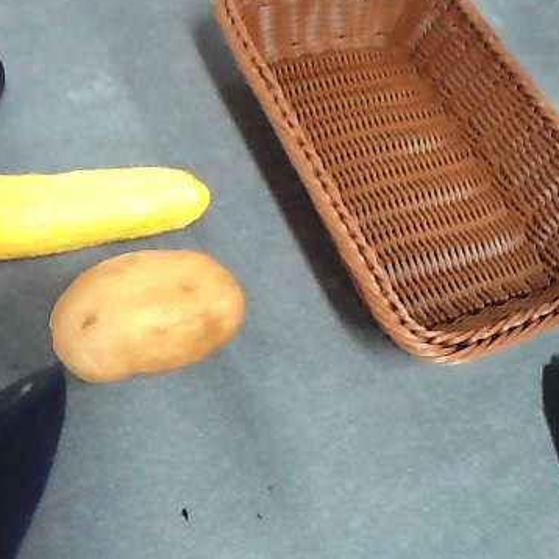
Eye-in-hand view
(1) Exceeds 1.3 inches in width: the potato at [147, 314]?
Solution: yes
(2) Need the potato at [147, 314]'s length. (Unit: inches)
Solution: about 3.6 inches
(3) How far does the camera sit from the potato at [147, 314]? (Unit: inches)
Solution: about 12.9 inches
